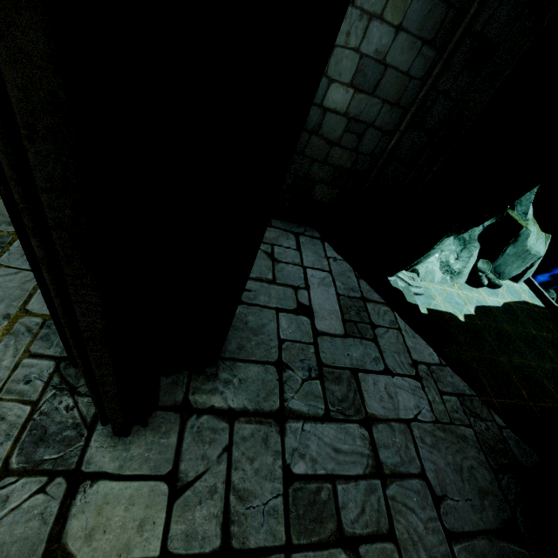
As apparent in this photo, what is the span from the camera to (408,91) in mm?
3600

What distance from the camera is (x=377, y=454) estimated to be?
2715 millimetres

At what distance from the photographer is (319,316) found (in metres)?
3.70

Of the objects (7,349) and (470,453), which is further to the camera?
(470,453)

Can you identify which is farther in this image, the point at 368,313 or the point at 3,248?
the point at 368,313

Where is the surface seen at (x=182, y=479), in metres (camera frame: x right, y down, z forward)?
(-0.73, 1.52, 2.11)

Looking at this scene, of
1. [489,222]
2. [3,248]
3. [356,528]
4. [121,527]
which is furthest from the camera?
[489,222]

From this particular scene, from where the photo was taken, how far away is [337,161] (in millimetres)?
4223

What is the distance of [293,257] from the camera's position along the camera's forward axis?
4348mm

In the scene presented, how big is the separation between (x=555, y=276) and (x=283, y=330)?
16060mm

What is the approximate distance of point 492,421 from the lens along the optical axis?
344cm

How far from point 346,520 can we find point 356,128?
440 cm

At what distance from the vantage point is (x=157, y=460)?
2143mm

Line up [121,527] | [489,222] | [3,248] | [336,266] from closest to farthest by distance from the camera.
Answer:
[121,527]
[3,248]
[336,266]
[489,222]

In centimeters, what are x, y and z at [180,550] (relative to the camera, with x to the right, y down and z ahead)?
(-66, 181, 186)

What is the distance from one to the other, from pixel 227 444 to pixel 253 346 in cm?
98

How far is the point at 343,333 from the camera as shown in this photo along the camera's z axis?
3.62 meters

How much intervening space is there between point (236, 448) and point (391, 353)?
2292mm

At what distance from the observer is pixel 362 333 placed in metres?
3.75

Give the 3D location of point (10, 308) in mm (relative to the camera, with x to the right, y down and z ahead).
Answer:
(-2444, 265, 2535)

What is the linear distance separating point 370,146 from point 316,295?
2.32m

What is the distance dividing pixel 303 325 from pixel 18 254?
10.5ft

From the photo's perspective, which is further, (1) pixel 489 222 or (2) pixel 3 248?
(1) pixel 489 222
